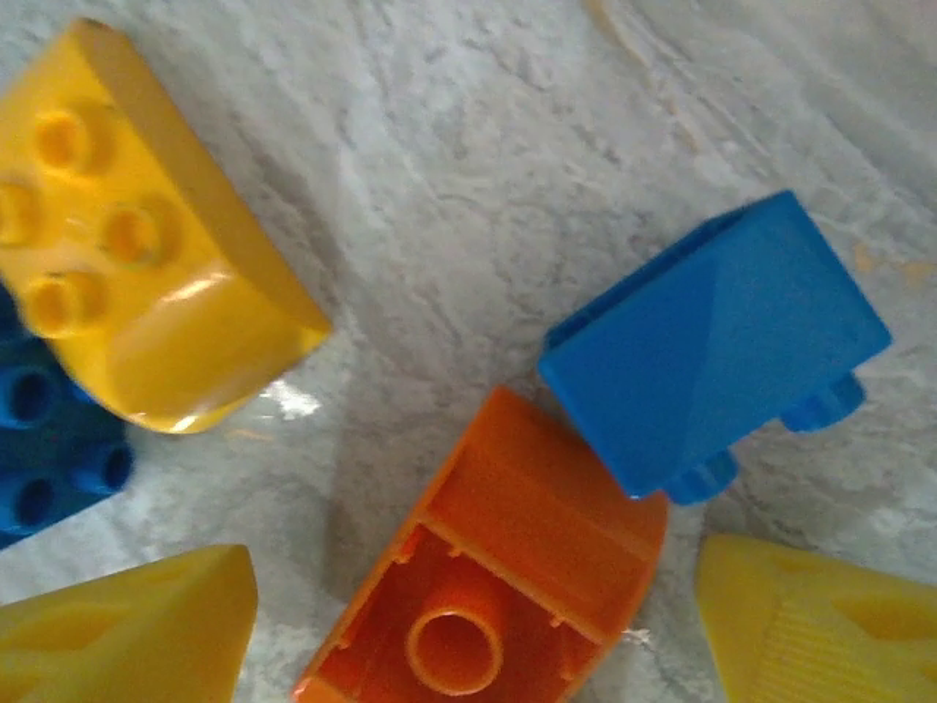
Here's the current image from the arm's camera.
[request] Taking x as the pixel column, increasing rightward, which object would argmax over x return: the blue brick seen at x=718, y=353 or the overturned orange brick seen at x=498, y=588?
[reply] the blue brick
[request] After swapping the blue brick seen at x=718, y=353 with the yellow brick seen at x=133, y=280, is the blue brick seen at x=718, y=353 on the left or right side of the yellow brick seen at x=133, y=280, as seen by the camera?
[reply] left
[request] If this photo were mirrored left-to-right, would the yellow brick seen at x=133, y=280 appear on the left or right of the overturned orange brick seen at x=498, y=588?
[reply] right
